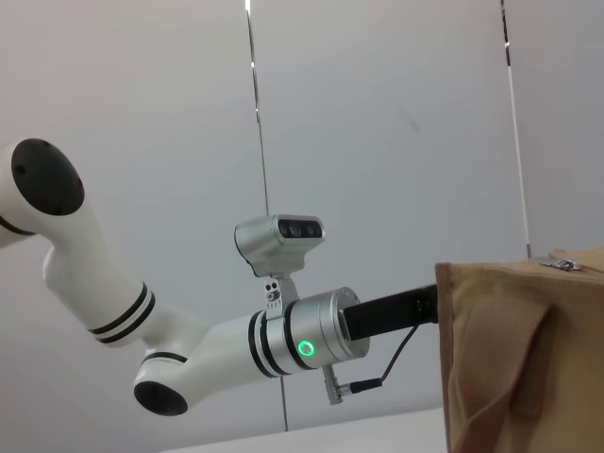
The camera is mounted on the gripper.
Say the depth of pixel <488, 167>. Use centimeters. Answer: 89.2
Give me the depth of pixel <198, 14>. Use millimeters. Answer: 834
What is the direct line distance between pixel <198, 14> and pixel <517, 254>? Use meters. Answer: 0.601
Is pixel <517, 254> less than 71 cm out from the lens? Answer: no
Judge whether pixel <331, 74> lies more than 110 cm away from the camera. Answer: no
